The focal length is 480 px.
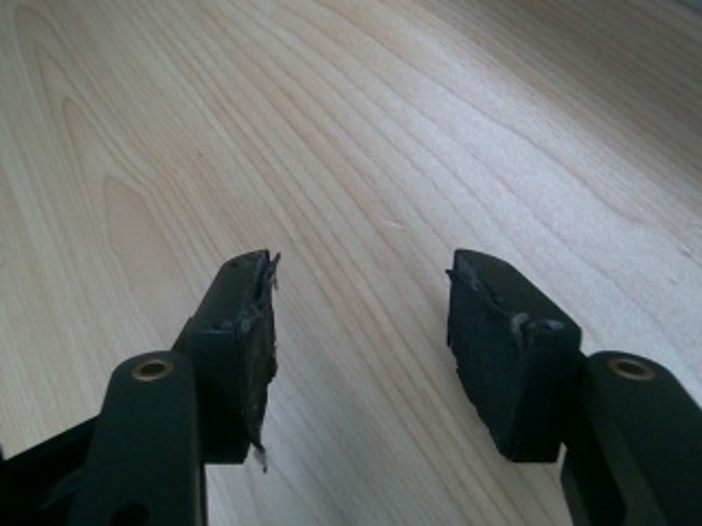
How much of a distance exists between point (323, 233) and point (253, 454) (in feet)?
0.242

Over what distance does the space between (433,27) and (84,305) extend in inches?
6.61

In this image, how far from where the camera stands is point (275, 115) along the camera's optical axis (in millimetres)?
177

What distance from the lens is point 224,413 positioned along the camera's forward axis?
75mm

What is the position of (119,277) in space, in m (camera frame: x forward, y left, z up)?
(0.183, 0.091, -0.006)

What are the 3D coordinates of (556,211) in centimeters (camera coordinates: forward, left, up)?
(13.6, -5.7, 1.4)

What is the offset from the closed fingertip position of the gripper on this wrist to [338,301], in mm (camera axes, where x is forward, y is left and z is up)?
(37, 6, -6)

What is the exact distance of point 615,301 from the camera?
0.412ft

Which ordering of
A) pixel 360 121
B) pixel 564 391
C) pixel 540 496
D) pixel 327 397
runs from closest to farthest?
pixel 564 391 < pixel 540 496 < pixel 327 397 < pixel 360 121

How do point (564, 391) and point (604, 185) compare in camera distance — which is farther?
point (604, 185)

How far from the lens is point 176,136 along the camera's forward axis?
0.628ft

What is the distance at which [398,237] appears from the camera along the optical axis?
149 millimetres

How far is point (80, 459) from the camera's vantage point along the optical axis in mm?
63

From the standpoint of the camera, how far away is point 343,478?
0.447 ft

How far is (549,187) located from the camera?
0.138m

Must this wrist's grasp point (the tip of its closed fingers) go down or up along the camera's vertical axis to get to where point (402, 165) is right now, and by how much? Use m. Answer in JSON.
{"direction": "up", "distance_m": 0.038}

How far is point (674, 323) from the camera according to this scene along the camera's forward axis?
0.395 ft

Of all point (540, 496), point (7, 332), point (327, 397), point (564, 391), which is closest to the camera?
point (564, 391)

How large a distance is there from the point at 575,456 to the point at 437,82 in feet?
0.406

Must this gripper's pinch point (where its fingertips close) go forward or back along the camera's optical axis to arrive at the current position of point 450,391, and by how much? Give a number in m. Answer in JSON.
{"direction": "forward", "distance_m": 0.020}

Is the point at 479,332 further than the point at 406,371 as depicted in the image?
No

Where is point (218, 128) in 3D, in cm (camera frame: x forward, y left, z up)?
(18.5, 5.2, 5.3)

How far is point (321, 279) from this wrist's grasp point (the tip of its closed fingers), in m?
0.043

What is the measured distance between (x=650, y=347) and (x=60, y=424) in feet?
0.643

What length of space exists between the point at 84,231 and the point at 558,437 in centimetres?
19.2

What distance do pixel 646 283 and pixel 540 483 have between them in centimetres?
5.7

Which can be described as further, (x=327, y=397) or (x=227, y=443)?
(x=327, y=397)
